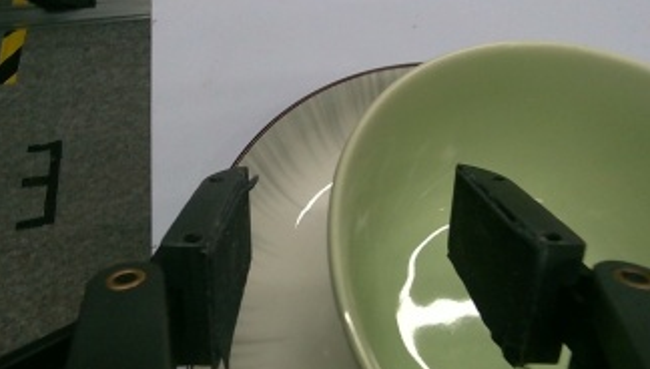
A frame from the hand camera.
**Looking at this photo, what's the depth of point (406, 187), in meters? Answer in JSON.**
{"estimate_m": 0.140}

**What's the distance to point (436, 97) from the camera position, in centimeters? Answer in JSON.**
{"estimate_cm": 12.1}

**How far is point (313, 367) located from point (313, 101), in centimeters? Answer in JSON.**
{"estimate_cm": 9.0}

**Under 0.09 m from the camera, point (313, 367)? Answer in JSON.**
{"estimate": false}

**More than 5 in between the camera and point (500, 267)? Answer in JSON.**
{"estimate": false}

